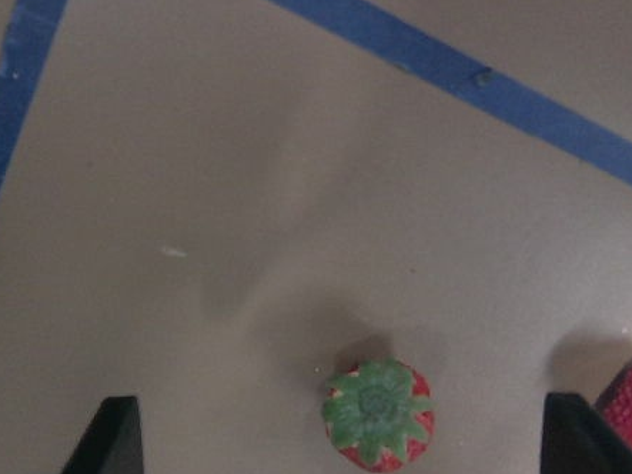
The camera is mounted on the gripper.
<question>How much distance separates the camera from the point at x=317, y=279?
A. 18.5 centimeters
B. 28.3 centimeters
C. 66.3 centimeters
D. 43.3 centimeters</question>
<answer>A</answer>
<question>From the camera, how far is the point at x=525, y=267?
A. 10.2 centimeters
B. 19.5 centimeters</question>
<answer>B</answer>
<question>The point at x=417, y=460: how much farther than the point at x=549, y=466?
A. 39.2 centimeters
B. 85.6 centimeters
C. 8.2 centimeters
D. 18.0 centimeters</question>
<answer>C</answer>
<question>What depth would a depth sensor at the camera report for the point at x=107, y=232?
A. 16.9 centimeters
B. 27.0 centimeters
C. 68.6 centimeters
D. 43.0 centimeters</question>
<answer>A</answer>
<question>Is the point at x=110, y=411 in excess of 8.8 centimeters from the lens?
A. Yes
B. No</question>
<answer>A</answer>
<question>Estimate the true distance between the point at x=317, y=279 and the point at x=110, y=411.
A. 4.8 centimeters
B. 7.1 centimeters</question>
<answer>B</answer>
<question>How far away does the point at x=619, y=76 sit from the point where this was shot?
A. 17.3 centimeters
B. 30.8 centimeters</question>
<answer>A</answer>
